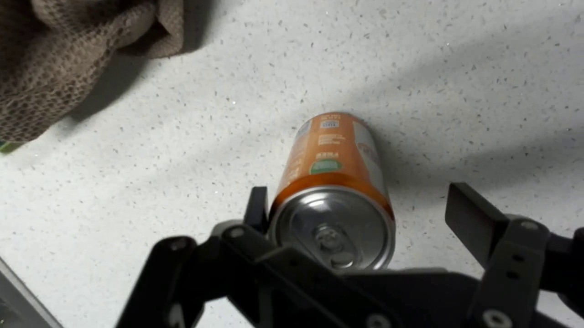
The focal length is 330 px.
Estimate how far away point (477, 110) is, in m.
0.213
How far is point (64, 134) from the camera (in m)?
0.260
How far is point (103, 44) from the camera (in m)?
0.193
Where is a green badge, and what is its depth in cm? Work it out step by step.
Pixel: (327, 165)
Edges: (310, 168), (340, 163)
Size in the image = √((340 - 310)² + (168 - 163)²) = 30 px
Real size ≈ 1.4 cm
Distance from the camera = focal length × real size / size in the image = 330 × 1.4 / 30 = 15.4 cm
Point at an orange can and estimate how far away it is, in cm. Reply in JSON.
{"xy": [331, 213], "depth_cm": 13.7}
